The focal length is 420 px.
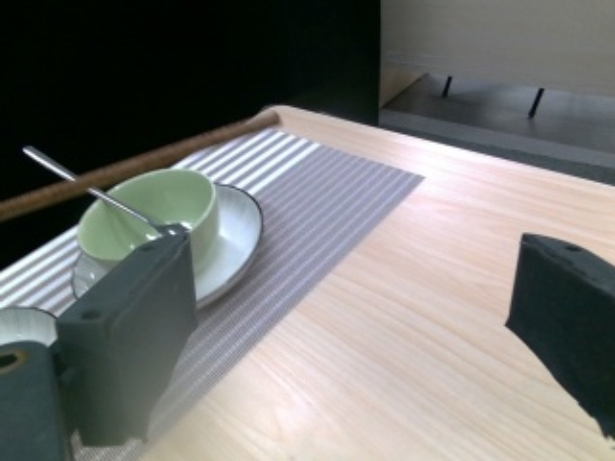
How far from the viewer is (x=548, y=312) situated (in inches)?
2.93

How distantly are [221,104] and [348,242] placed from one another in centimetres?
140.6

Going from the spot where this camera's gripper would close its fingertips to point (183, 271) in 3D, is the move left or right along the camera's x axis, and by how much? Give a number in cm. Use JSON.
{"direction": "left", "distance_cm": 3.5}

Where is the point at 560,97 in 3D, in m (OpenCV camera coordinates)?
(1.099, -0.581, 1.778)

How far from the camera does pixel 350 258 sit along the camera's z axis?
37.8 centimetres

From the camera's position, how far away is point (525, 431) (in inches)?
9.64

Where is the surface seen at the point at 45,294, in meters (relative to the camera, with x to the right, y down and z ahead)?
(-0.258, 0.063, 0.414)

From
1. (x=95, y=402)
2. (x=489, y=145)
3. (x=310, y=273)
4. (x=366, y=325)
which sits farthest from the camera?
(x=489, y=145)

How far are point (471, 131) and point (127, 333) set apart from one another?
6.006 feet

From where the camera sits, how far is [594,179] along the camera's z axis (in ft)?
4.41

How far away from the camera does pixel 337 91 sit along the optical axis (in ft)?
5.15

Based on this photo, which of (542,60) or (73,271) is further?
(542,60)

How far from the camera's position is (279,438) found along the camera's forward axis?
0.27m

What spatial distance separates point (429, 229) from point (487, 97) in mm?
1770

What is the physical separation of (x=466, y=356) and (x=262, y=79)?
1685 mm

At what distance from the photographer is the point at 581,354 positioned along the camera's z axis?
69 millimetres

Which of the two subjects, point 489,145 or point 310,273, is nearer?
point 310,273

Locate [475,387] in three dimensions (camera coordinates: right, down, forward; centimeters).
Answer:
(11.0, 10.2, 27.0)

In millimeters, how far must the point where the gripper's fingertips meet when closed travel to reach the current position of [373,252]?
270

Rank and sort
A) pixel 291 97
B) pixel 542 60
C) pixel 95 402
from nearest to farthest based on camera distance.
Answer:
1. pixel 95 402
2. pixel 542 60
3. pixel 291 97

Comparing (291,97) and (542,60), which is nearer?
(542,60)

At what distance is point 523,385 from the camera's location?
0.870ft

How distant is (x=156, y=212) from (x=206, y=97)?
4.208 feet

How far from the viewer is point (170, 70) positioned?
4.662 ft

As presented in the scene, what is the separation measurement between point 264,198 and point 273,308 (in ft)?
0.52

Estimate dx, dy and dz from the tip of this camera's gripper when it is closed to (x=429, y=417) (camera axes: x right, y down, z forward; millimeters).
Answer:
(66, 112, 149)

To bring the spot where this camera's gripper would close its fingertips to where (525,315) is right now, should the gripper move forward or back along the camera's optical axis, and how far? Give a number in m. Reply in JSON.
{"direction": "back", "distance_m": 0.032}
